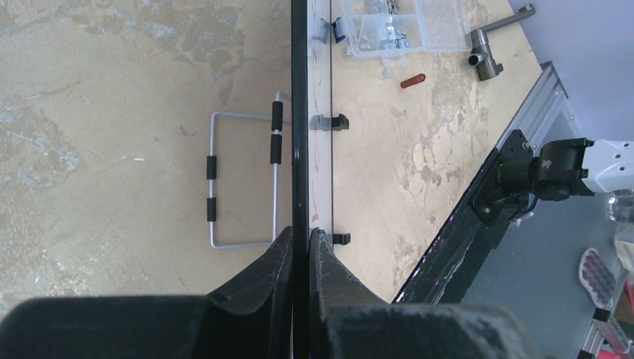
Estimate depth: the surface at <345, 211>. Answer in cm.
approx. 44.3 centimeters

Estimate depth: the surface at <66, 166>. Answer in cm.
approx. 29.8 centimeters

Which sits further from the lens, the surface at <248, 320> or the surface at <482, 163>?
the surface at <482, 163>

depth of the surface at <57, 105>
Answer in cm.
approx. 29.6 centimeters

